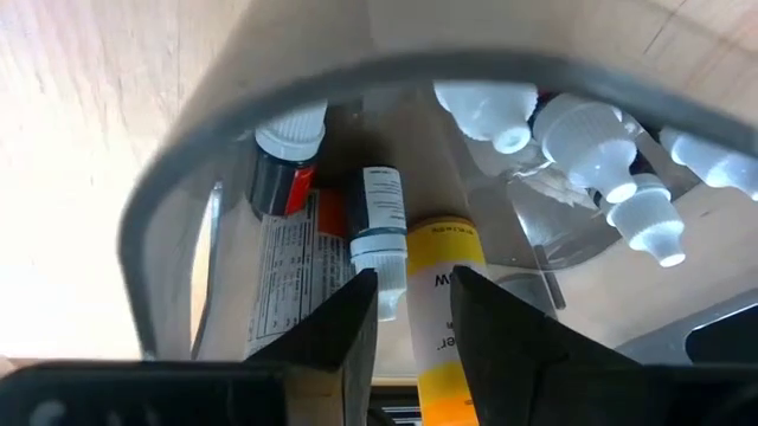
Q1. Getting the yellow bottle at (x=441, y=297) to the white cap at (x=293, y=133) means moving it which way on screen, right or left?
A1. Left.

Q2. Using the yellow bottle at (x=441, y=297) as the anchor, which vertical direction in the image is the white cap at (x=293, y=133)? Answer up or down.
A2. Up.

